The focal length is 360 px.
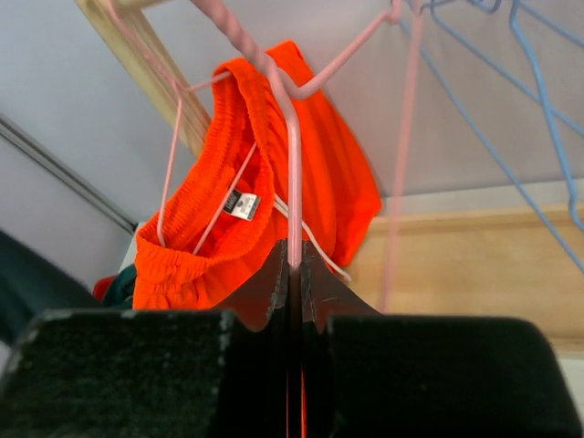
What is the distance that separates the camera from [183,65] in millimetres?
566

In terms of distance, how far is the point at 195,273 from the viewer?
0.327 meters

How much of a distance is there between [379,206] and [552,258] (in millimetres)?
299

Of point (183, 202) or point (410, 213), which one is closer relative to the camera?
point (183, 202)

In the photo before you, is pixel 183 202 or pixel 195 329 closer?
pixel 195 329

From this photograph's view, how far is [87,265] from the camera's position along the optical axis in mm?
852

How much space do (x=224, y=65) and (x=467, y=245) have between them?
0.529 meters

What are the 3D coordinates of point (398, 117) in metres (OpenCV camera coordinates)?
(0.156, -0.128, 0.594)

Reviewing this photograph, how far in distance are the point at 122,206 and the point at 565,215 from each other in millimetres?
1003

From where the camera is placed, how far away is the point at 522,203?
0.656 metres

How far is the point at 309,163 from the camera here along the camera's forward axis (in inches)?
20.29

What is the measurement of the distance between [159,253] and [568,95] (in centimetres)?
59.2

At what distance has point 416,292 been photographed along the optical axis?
2.085 feet

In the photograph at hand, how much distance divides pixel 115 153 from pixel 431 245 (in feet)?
2.259

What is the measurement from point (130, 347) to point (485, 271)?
26.75 inches

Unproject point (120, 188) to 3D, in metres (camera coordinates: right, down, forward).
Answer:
(-0.460, -0.014, 0.886)

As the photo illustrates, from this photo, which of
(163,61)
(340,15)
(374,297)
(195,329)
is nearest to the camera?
(195,329)

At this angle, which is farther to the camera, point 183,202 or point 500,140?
point 500,140

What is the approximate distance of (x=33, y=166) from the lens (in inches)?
29.98

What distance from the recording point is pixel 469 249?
0.647m

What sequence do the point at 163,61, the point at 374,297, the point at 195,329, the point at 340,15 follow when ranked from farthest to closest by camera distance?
the point at 374,297, the point at 340,15, the point at 163,61, the point at 195,329

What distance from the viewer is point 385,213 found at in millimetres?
740

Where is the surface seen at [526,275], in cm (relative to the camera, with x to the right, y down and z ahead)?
(37.1, 13.7, 58.5)
